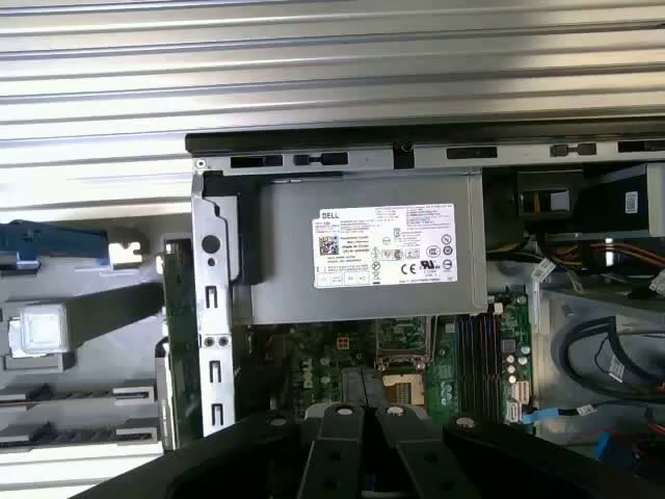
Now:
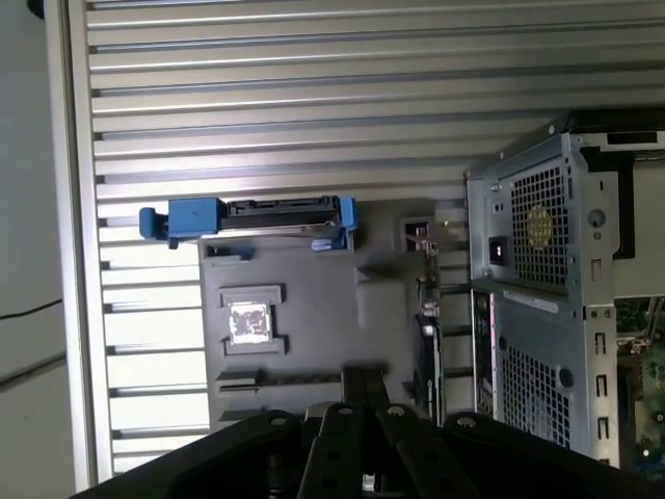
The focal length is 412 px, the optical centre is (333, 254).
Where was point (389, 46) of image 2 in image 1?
[176, 61]
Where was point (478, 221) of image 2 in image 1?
hidden
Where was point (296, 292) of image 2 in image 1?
hidden
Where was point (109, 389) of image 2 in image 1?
out of view
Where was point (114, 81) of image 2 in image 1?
out of view
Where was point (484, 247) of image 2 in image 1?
hidden
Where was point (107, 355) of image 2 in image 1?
out of view
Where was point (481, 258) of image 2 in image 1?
hidden
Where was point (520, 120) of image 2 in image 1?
hidden
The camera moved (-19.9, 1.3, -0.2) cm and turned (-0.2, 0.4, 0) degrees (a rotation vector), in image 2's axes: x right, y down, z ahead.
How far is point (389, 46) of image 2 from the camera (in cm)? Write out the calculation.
Match in image 1: (176, 61)
Lens distortion: small
Without the rotation = (176, 61) rotated by (0.2, -0.4, 0) degrees = (172, 59)
Parallax in x = 172 - 389 = -217 px
Pixels from centre = 172 - 333 = -161 px
Depth = (focal length * move right - pixels from centre * move ahead) / parallax = (412 * (-19.9) - (-161) * (-0.2)) / (-217) = (-8198.8 - 32.2) / (-217) = -8231 / (-217) = 37.9 cm
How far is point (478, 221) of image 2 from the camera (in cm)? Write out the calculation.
Match in image 1: hidden, so can't triangulate
Depth by eye: about 36.8 cm
